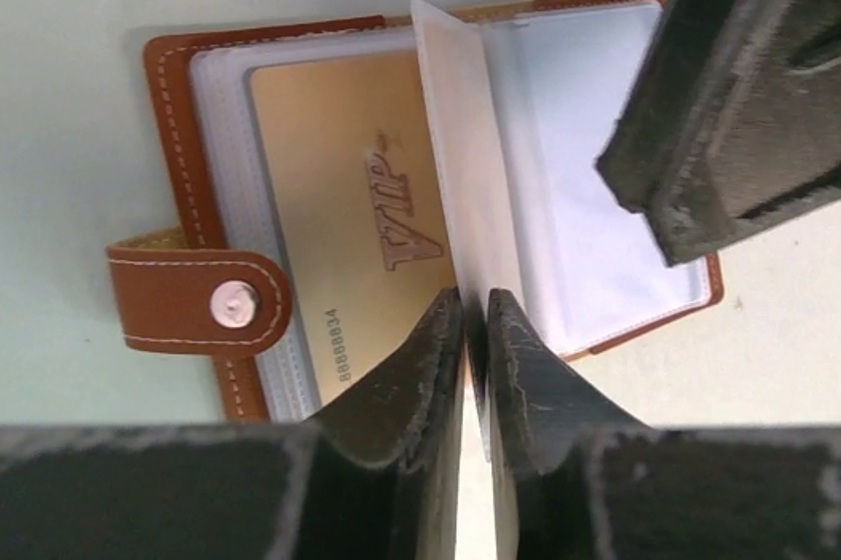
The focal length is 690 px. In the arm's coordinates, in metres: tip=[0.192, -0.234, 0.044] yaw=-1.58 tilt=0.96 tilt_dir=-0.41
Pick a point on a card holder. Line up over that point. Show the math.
Card holder: pixel (505, 82)
Spot straight below the gripper: (407, 288)
Error right in the image ≈ 0.025 m
Error up in the image ≈ 0.055 m
Image right, in the arm's axes = (cos(yaw), sin(yaw)) = (cos(-1.58), sin(-1.58)) = (-0.009, -1.000)
Image up, in the arm's axes = (-sin(yaw), cos(yaw)) = (1.000, -0.009)
Move = error right × image right + error up × image up = 0.025 × (-0.009, -1.000) + 0.055 × (1.000, -0.009) = (0.055, -0.025) m
New position = tip + move = (0.192, -0.234) + (0.055, -0.025) = (0.247, -0.259) m
Length of the move = √(0.055² + (-0.025)²) = 0.060 m
Lined up already (within 0.02 m)? 0.060 ≥ 0.02, so no
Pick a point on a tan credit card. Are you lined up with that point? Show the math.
Tan credit card: pixel (340, 109)
Spot straight below the gripper: (407, 288)
Error right in the image ≈ -0.022 m
Error up in the image ≈ 0.044 m
Image right, in the arm's axes = (cos(yaw), sin(yaw)) = (cos(-1.58), sin(-1.58)) = (-0.009, -1.000)
Image up, in the arm's axes = (-sin(yaw), cos(yaw)) = (1.000, -0.009)
Move = error right × image right + error up × image up = -0.022 × (-0.009, -1.000) + 0.044 × (1.000, -0.009) = (0.044, 0.022) m
New position = tip + move = (0.192, -0.234) + (0.044, 0.022) = (0.236, -0.212) m
Length of the move = √(0.044² + 0.022²) = 0.049 m
Lined up (within 0.02 m)? 0.049 ≥ 0.02, so no
